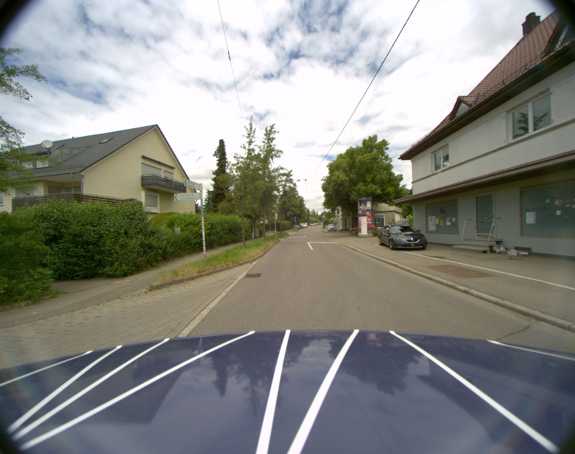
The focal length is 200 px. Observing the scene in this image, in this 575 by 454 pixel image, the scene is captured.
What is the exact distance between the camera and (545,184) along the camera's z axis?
274 inches

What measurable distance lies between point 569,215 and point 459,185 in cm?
333

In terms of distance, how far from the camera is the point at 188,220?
495 inches

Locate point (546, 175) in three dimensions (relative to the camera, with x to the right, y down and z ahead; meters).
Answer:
(8.24, -1.72, 6.45)

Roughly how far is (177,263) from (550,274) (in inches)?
543

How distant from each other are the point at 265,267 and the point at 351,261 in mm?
4073

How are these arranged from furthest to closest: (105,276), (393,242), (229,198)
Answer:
1. (229,198)
2. (393,242)
3. (105,276)

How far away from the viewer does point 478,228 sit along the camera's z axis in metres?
9.64

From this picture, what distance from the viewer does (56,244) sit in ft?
26.4

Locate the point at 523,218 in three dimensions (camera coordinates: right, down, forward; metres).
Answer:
(9.05, -0.42, 7.76)

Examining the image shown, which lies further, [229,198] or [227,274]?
[229,198]

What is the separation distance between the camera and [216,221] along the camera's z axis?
15.3m

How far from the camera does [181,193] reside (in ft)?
74.6

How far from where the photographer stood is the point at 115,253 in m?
7.45

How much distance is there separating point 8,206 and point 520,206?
109 ft

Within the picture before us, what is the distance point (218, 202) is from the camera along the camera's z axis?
32.5 meters

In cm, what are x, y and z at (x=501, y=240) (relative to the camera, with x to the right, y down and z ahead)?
(905, 49, 860)

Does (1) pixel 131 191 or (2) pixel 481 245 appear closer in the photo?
(2) pixel 481 245

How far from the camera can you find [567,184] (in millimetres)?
6456

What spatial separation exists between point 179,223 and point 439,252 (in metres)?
14.9

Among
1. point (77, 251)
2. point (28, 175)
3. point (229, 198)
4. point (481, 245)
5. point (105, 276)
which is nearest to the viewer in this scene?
point (28, 175)

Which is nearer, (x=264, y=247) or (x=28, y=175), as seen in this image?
(x=28, y=175)

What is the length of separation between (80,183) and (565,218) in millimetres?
27876
